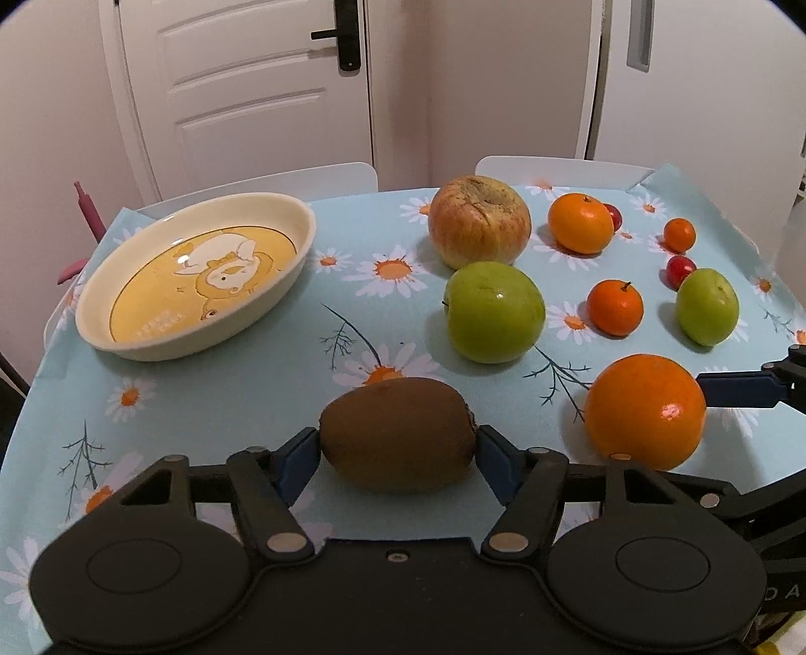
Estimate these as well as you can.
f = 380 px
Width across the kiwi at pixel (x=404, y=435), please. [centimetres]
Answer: Roughly 5.9 centimetres.
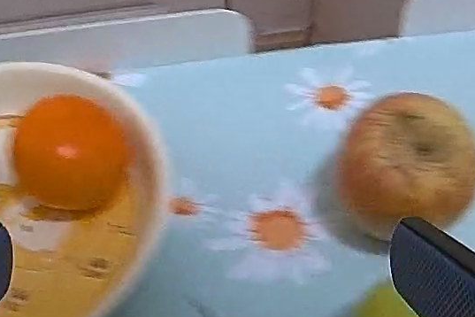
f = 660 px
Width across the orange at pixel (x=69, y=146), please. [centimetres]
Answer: Roughly 5.7 centimetres.
